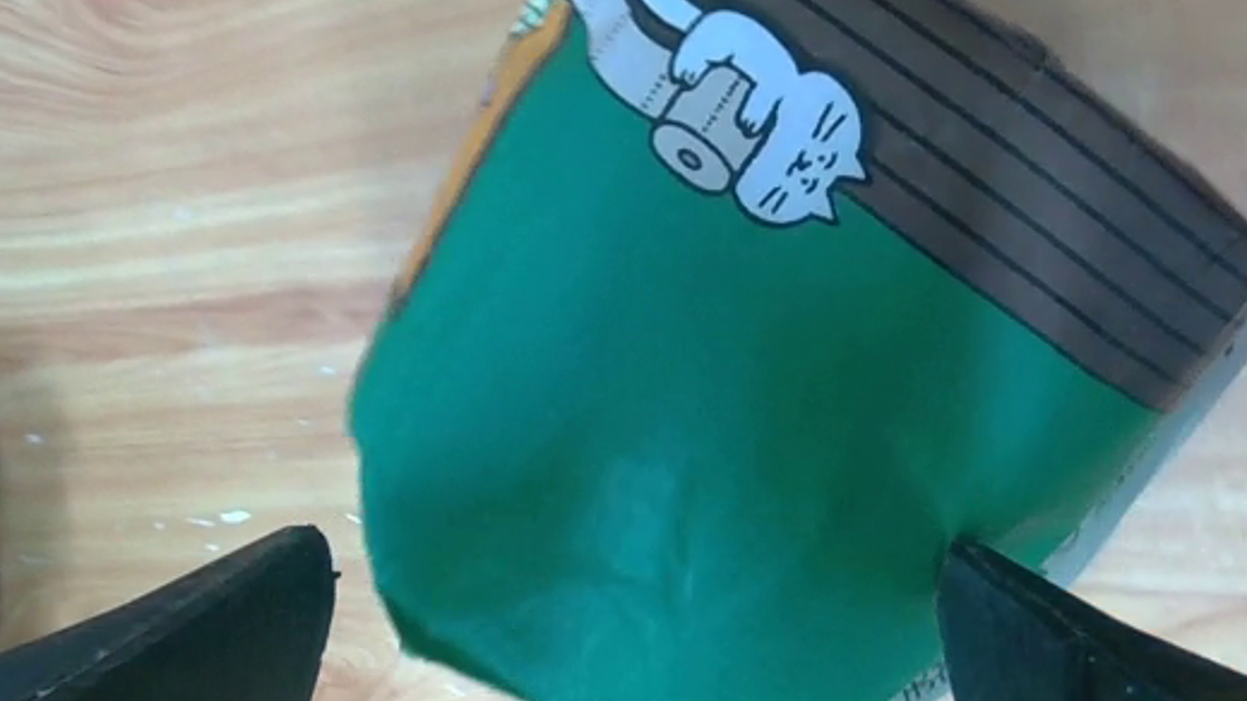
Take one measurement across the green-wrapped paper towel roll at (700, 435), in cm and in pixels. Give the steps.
True size ≈ 11.1 cm
Edge pixels: (519, 694), (993, 21)
Apparent size = √((993 - 519)² + (694 - 21)²) = 823 px
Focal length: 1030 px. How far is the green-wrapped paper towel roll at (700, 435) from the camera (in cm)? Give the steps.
Distance = focal length × true size / apparent size = 1030 × 11.1 / 823 = 13.9 cm
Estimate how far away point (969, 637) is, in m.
0.13
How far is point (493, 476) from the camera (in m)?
0.14
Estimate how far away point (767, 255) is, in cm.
13.4
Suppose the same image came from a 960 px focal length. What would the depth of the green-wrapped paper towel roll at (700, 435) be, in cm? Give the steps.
Distance = focal length × true size / apparent size = 960 × 11.1 / 823 = 12.9 cm
